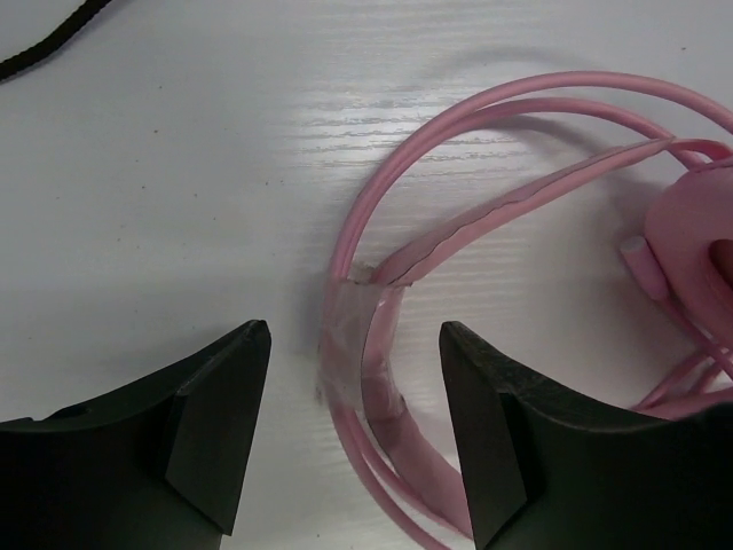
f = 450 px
Query: Nudging the earcup @ (x=688, y=229) sideways with fingers on its left side in the camera's view: toward the gripper or away from the gripper?
Result: away from the gripper
Query: Compared with the spot now at the image centre, does the headphones @ (x=680, y=260) slip out of the picture earlier or later when the camera turns left?
Result: earlier
